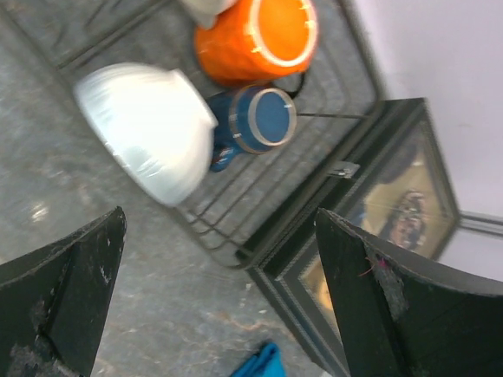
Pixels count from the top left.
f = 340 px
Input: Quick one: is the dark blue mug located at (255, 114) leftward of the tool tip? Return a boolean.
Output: false
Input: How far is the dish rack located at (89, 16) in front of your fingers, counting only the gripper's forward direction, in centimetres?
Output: 22.3 centimetres
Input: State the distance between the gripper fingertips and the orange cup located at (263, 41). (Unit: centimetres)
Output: 18.4 centimetres
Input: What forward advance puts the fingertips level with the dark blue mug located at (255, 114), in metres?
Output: 0.140 metres
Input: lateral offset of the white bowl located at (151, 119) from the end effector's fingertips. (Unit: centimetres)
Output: 4.4 centimetres to the left
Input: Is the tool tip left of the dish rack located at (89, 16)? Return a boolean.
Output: false
